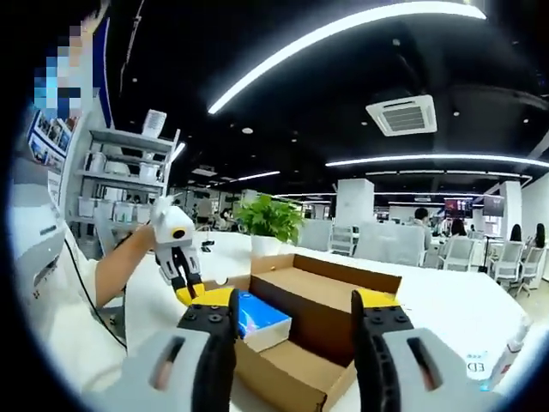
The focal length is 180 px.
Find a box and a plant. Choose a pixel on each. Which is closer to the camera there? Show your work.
Box: pixel (317, 312), depth ≈ 26.3 cm
Plant: pixel (266, 216), depth ≈ 86.6 cm
Comparison: 26.3 < 86.6
Answer: box
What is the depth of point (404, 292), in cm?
49.5
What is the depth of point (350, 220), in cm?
517.7
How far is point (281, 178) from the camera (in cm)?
547.4
